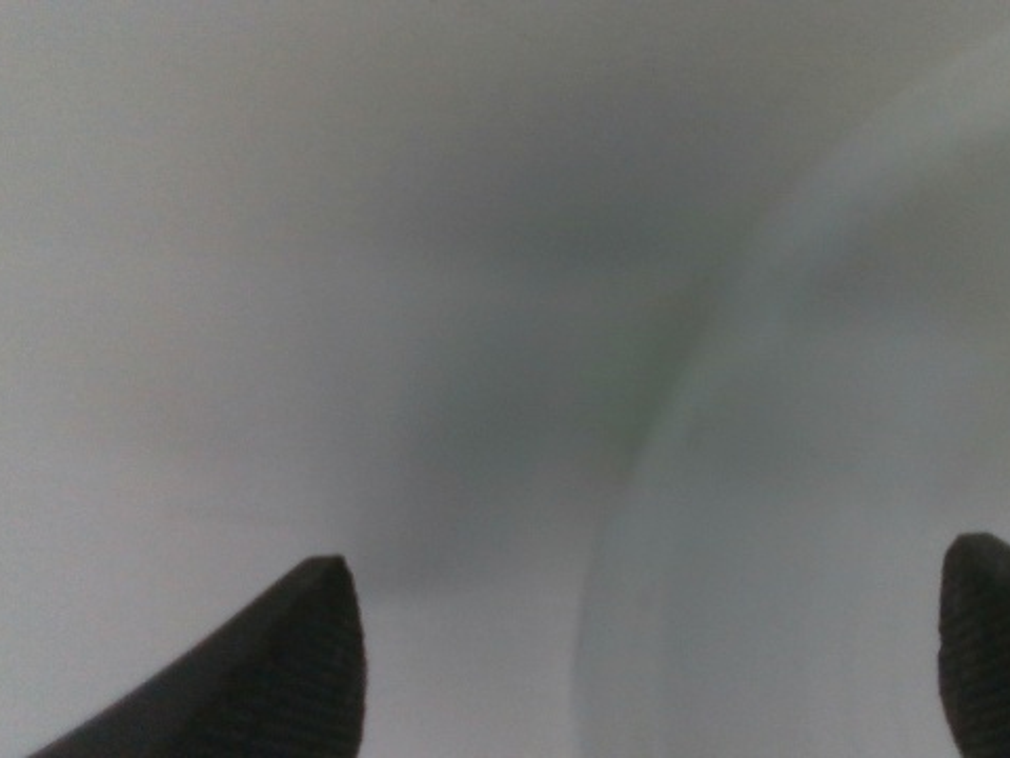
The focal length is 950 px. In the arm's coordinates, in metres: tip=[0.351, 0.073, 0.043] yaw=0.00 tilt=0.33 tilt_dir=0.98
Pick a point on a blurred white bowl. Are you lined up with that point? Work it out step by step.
Blurred white bowl: at (1004, 316)
Spot straight below the gripper: (632, 588)
Offset right in the image ≈ 0.057 m
Offset up in the image ≈ 0.036 m
Image right, in the arm's axes = (cos(yaw), sin(yaw)) = (cos(0.00), sin(0.00)) = (1.000, 0.000)
Image up, in the arm's axes = (-sin(yaw), cos(yaw)) = (0.000, 1.000)
Move = offset right × image right + offset up × image up = 0.057 × (1.000, 0.000) + 0.036 × (0.000, 1.000) = (0.057, 0.036) m
Goal = tip + move = (0.351, 0.073) + (0.057, 0.036) = (0.408, 0.109) m
Distance to move = √(0.057² + 0.036²) = 0.067 m
Lined up (within 0.02 m)? 0.067 ≥ 0.02, so no
